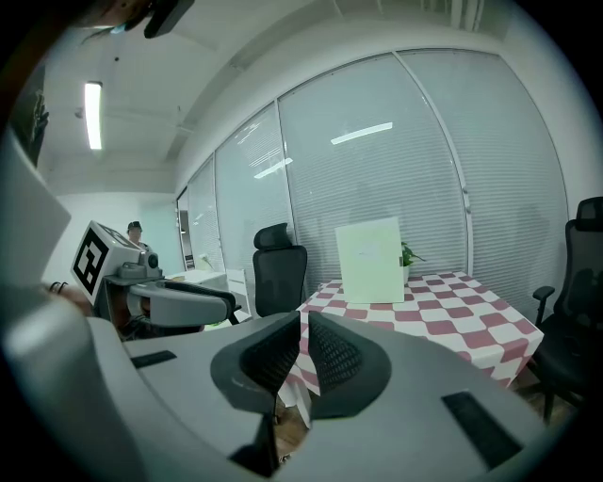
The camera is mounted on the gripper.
Question: Estimate how far from the lens the small plant near (x=408, y=257) is.
Answer: approximately 0.612 meters

Question: Compare point (x=412, y=156) with point (x=413, y=317): which one is closer to the camera?
Answer: point (x=413, y=317)

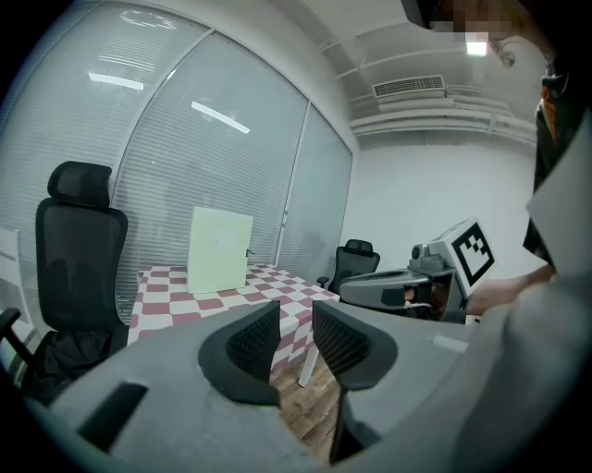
Question: Estimate how far from the lens point (x=351, y=310) is.
Answer: approximately 0.086 meters

Question: Compare the pink-and-white checkered table near (x=213, y=299) with point (x=360, y=197): which one is closer to the camera?
Answer: the pink-and-white checkered table near (x=213, y=299)

